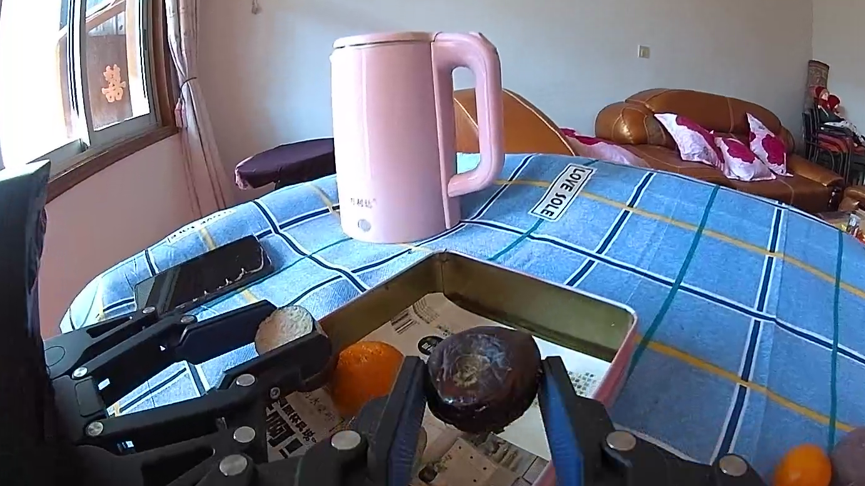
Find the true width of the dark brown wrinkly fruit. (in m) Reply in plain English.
roughly 0.033 m

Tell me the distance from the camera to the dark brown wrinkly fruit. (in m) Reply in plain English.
Depth: 0.104 m.

